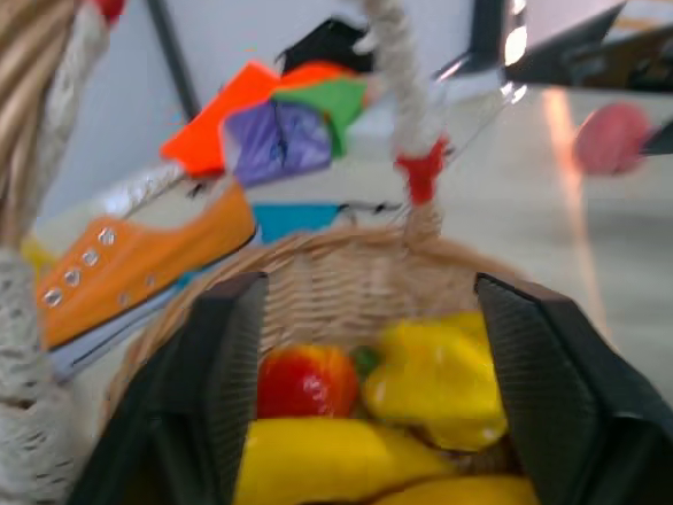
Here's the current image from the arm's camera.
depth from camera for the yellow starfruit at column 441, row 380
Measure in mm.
Roughly 212 millimeters.
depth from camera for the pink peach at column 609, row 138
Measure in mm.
Roughly 435 millimeters.
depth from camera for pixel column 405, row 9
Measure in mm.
Roughly 160 millimeters.
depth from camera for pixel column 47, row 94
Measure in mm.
Roughly 71 millimeters.
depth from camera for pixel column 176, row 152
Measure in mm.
Roughly 627 millimeters.
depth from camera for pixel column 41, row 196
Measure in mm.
Roughly 77 millimeters.
